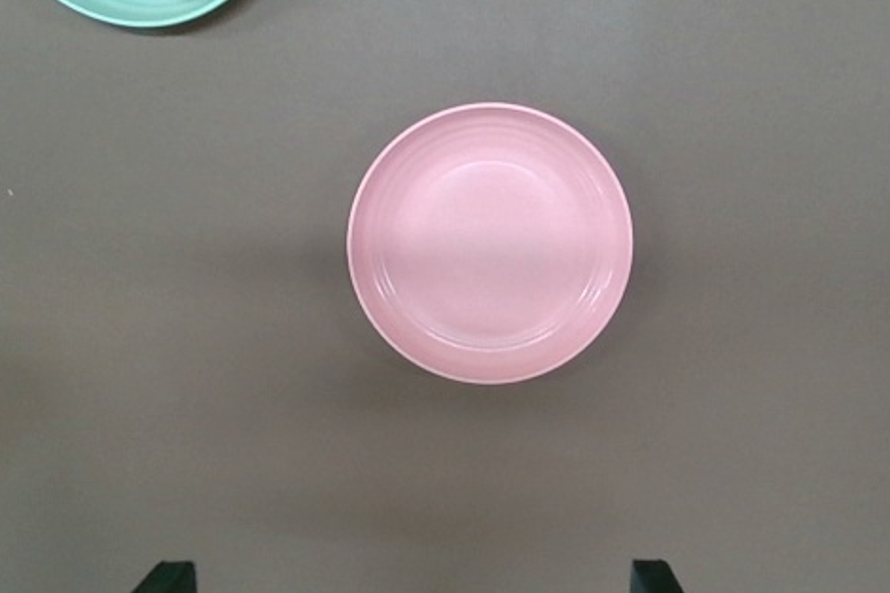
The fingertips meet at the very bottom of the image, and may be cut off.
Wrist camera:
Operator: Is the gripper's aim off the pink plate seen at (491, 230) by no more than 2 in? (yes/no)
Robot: No
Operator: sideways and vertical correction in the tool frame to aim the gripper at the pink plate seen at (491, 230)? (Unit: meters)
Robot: 0.030 right, then 0.080 up
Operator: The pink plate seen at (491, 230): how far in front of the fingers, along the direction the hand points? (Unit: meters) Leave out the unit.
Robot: 0.372
